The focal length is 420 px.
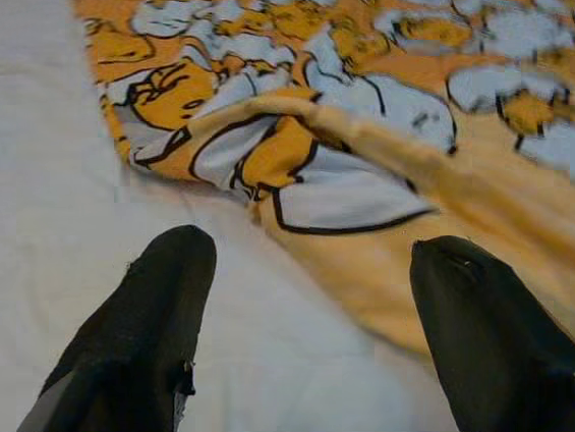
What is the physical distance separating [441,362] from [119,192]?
1.147 feet

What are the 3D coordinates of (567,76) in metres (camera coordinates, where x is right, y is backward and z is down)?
(0.356, -0.537, -0.177)

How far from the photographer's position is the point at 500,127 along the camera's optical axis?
447 mm

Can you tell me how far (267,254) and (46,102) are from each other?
36.2cm

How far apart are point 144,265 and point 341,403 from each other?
216mm

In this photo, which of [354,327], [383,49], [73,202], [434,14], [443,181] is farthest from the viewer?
[434,14]

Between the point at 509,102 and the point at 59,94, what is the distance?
536mm

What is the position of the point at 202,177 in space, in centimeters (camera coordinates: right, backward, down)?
(-7.4, -36.4, -3.3)

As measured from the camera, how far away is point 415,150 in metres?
0.322

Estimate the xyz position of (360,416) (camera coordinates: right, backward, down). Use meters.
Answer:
(0.045, -0.256, 0.123)

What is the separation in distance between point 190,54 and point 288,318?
385mm

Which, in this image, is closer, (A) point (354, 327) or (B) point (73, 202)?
(A) point (354, 327)

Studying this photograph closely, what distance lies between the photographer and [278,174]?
1.056ft

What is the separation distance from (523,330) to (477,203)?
273 mm

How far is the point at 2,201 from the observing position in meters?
0.369

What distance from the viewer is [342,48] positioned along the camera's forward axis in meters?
0.568

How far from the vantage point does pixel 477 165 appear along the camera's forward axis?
1.037 feet

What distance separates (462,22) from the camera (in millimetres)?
683

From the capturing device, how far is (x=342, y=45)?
1.876 ft

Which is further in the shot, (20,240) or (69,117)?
(69,117)

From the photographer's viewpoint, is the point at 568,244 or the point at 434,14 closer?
the point at 568,244

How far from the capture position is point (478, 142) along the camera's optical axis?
429 millimetres

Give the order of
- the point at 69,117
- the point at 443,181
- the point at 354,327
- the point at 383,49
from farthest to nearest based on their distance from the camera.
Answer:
the point at 383,49, the point at 69,117, the point at 443,181, the point at 354,327
